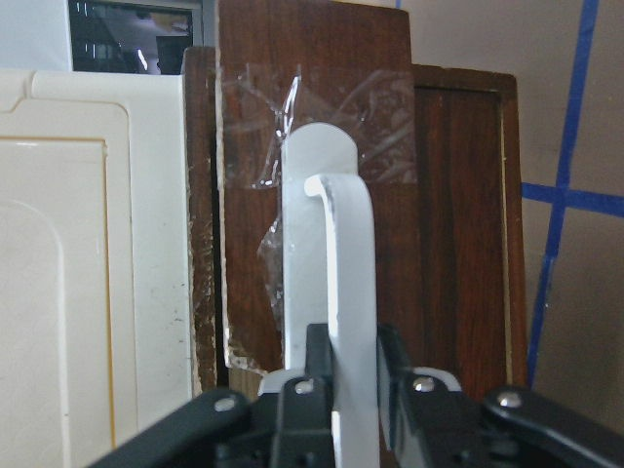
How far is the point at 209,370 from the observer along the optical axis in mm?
241

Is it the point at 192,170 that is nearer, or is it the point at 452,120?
the point at 192,170

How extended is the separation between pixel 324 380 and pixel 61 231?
0.178 metres

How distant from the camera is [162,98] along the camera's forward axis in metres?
0.242

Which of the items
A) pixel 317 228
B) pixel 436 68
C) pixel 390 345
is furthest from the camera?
pixel 436 68

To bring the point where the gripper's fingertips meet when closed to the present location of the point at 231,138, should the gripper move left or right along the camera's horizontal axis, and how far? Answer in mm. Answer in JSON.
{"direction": "left", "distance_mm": 46}

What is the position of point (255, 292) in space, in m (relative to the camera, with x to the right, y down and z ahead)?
(-0.025, 0.024, 0.180)

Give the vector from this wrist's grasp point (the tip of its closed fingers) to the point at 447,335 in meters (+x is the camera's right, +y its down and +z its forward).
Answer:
(0.066, 0.025, 0.121)

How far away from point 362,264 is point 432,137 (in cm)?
16.3

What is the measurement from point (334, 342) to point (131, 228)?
0.492 ft

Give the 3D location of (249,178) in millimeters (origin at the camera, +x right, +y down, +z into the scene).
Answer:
(-28, -21, 178)

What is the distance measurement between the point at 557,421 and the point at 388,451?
69mm

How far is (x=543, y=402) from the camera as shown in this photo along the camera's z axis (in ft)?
0.337

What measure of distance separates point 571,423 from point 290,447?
0.059 m

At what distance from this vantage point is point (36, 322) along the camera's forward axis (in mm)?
227

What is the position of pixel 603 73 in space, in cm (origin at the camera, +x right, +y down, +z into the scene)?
(14.8, -8.3, 23.7)

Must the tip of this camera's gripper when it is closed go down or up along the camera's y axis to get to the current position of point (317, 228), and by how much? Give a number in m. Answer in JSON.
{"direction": "up", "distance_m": 0.040}

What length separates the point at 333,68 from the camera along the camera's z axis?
0.186 m

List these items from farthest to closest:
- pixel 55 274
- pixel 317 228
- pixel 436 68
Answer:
pixel 436 68 → pixel 55 274 → pixel 317 228

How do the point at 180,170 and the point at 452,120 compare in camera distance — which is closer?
the point at 180,170

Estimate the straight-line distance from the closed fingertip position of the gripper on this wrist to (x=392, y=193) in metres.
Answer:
0.068

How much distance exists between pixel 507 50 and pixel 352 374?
261 millimetres

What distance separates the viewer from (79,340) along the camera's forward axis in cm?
23.2

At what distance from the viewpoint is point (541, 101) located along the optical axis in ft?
0.910

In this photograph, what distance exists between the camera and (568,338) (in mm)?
267

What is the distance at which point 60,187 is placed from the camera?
0.229m

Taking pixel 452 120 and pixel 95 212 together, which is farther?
pixel 452 120
